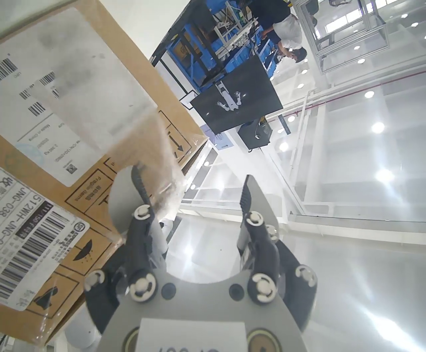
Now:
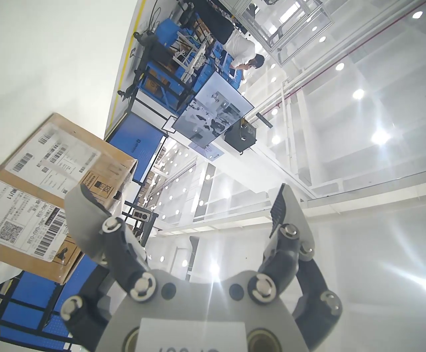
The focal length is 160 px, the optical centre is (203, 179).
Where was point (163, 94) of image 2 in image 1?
[191, 64]
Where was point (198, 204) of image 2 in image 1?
[189, 187]
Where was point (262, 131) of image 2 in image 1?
[274, 134]
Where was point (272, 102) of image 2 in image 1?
[292, 108]
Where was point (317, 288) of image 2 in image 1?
on the gripper
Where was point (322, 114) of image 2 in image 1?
[337, 136]
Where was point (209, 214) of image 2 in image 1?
[197, 199]
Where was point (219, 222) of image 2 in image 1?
[205, 210]
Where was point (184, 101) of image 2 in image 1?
[212, 79]
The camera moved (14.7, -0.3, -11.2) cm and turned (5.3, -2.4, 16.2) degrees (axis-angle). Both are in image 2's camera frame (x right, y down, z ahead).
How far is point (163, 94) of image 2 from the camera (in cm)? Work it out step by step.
In image 1: (191, 64)
Lens distortion: small
Without the rotation = (191, 64) rotated by (-5.3, 2.4, -16.2) degrees = (171, 92)
Shift in x = 171 - 163 = 8 px, too small to triangulate
Depth by eye ≈ 318.6 cm
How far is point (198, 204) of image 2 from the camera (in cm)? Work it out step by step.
In image 1: (189, 187)
Lens distortion: small
Without the rotation = (189, 187) rotated by (-5.3, 2.4, -16.2) degrees = (200, 204)
Shift in x = 200 - 198 = 2 px, too small to triangulate
Depth by eye ≈ 662.0 cm
